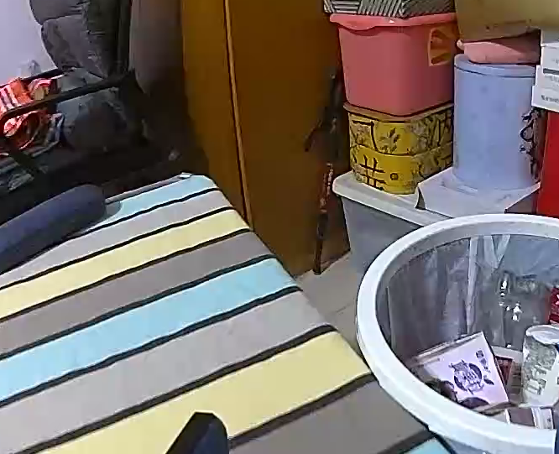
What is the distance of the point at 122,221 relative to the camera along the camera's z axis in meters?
0.49

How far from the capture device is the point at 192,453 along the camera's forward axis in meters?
0.10

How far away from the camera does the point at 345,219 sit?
1176 mm

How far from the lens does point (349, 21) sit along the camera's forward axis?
944 mm

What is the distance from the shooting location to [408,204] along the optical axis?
101.9 centimetres

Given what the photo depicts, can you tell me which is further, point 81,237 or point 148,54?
point 148,54

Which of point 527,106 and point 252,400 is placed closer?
point 252,400

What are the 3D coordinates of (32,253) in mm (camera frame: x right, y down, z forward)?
(-238, 18, 455)

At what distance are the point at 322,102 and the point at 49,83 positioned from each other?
601 millimetres

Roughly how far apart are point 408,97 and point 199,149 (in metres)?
0.45

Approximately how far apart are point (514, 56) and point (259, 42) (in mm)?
475

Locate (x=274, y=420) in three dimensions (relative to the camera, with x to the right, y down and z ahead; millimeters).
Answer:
(-5, 101, 259)

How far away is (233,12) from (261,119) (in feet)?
0.75

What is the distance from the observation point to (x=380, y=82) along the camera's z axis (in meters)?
0.97

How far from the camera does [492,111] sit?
0.87 meters

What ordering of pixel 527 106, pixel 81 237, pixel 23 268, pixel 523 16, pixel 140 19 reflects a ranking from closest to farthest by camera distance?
pixel 23 268 → pixel 81 237 → pixel 523 16 → pixel 527 106 → pixel 140 19

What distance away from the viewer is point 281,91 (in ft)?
3.38

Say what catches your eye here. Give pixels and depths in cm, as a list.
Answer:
- striped table [2,376]: 31.5 cm
